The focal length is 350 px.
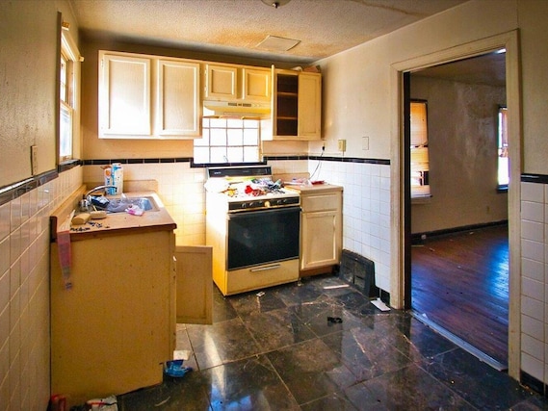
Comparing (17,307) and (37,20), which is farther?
(37,20)

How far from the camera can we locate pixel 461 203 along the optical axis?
5.42 metres

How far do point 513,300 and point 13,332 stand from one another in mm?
2473

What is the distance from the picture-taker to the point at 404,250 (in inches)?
116

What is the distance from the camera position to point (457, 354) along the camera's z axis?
2301 mm

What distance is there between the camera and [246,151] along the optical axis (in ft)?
13.0

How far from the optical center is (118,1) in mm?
2290

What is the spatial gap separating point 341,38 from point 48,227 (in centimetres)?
269

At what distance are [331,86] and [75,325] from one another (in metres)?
3.15

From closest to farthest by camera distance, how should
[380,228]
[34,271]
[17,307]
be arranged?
[17,307], [34,271], [380,228]

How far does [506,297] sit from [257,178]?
262 centimetres

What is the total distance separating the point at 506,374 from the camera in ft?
6.90

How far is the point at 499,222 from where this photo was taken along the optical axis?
581cm

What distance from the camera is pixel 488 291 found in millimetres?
3301

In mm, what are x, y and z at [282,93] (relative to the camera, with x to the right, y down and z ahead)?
(90, -1169, 3657)

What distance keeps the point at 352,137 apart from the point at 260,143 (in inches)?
42.0

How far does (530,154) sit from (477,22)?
0.93m

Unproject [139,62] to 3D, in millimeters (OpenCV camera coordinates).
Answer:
(-1154, -1228, 2976)

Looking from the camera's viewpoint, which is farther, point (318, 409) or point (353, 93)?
point (353, 93)

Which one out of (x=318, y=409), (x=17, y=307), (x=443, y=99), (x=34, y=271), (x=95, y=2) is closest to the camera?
(x=17, y=307)

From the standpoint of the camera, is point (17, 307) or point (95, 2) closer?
point (17, 307)

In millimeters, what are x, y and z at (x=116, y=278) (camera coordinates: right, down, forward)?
(-845, 391, 1860)

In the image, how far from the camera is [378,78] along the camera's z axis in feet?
10.1
